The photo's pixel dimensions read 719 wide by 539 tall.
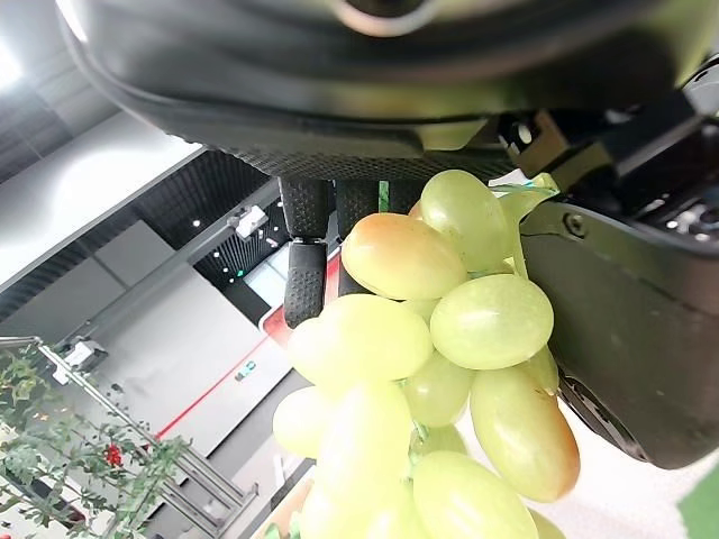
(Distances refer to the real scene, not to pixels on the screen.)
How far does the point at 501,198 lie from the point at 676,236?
5.5 centimetres

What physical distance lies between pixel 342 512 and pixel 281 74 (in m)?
0.08

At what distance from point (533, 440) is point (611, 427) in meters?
0.02

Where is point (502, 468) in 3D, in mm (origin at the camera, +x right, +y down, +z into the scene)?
(27, 41, 75)

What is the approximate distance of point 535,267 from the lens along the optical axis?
7.1 cm

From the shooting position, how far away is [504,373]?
0.257 ft

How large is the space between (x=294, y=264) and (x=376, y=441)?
0.296 ft

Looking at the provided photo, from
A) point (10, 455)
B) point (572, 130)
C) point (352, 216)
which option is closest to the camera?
point (572, 130)

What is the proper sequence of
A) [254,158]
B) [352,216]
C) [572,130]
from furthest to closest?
1. [352,216]
2. [254,158]
3. [572,130]

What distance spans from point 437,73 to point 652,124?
32 mm

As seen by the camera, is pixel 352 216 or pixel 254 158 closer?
pixel 254 158

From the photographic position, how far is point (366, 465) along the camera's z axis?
0.07 meters

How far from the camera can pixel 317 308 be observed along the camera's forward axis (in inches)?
5.51

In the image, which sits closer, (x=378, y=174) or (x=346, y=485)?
(x=346, y=485)

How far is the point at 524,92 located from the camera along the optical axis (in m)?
0.05

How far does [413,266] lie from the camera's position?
3.04 inches

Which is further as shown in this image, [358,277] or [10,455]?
[10,455]

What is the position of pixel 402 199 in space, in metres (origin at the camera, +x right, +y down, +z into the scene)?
(0.009, -0.031, 0.128)

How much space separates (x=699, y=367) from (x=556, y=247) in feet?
0.09

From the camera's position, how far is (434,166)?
8.9 cm

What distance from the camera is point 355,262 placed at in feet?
0.27

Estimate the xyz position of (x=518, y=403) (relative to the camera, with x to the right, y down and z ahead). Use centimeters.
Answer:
(3.1, 2.7, 7.5)

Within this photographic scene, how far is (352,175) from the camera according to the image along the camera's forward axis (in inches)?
3.76
